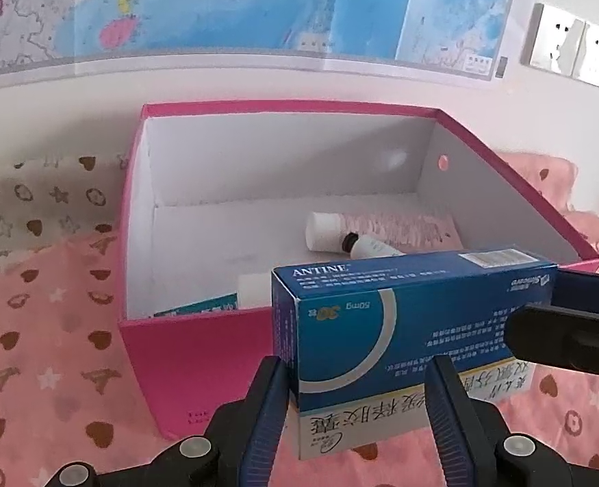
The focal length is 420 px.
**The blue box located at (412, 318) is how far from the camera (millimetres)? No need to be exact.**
121

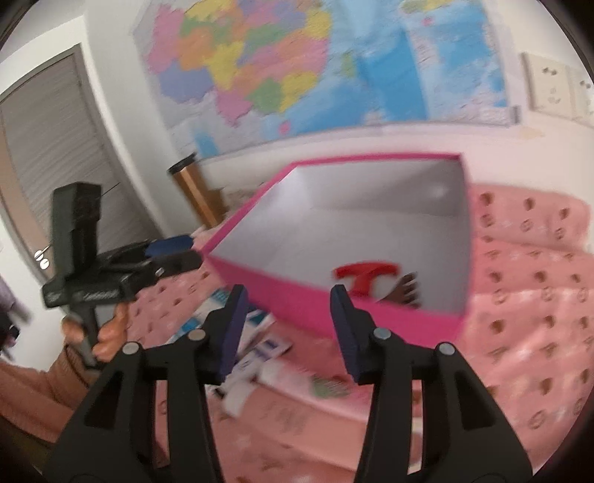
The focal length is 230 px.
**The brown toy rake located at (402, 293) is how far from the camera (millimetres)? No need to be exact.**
225

